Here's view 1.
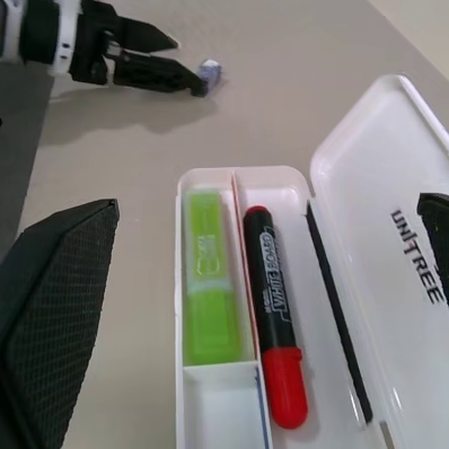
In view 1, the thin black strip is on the right.
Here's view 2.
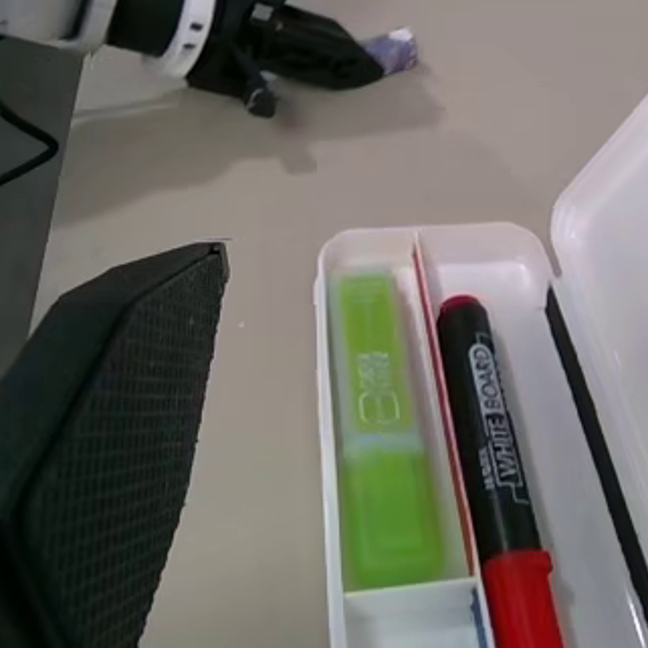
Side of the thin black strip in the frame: right.
